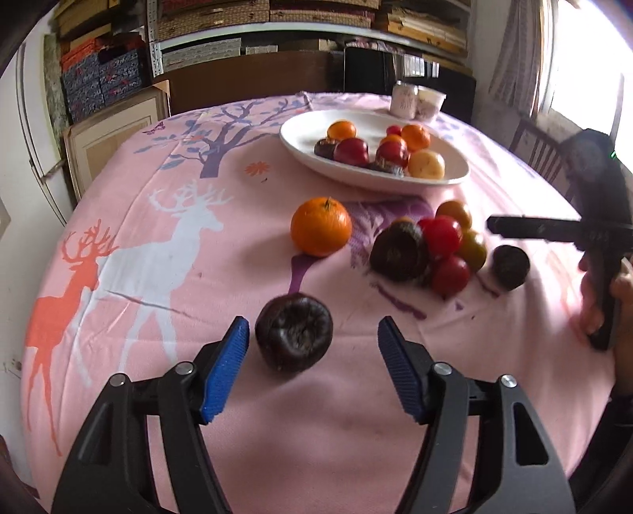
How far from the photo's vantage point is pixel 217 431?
0.099m

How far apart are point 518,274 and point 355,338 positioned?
153mm

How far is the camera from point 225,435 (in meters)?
0.098

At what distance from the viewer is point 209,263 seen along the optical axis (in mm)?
178

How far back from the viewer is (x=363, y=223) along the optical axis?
0.213 m

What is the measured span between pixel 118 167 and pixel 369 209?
0.411 m

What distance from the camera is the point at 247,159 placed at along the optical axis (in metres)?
0.291

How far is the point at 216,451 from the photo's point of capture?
91mm

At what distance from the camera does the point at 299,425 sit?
10.7 cm

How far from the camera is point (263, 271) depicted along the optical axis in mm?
177

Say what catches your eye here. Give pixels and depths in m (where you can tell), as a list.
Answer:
- white oval plate (301, 133): 0.310 m
- chair (542, 154)
- dark purple fruit (294, 332): 0.113 m

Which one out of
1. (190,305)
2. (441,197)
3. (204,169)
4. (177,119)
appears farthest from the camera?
(177,119)

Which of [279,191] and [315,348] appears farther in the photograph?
[279,191]

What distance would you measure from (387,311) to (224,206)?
17.7 centimetres

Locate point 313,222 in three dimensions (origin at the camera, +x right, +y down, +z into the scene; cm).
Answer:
(0.0, -2.6, 16.6)

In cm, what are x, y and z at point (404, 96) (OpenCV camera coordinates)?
(21.0, -37.9, 44.1)

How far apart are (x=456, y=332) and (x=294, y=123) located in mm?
320

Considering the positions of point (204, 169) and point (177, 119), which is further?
point (177, 119)
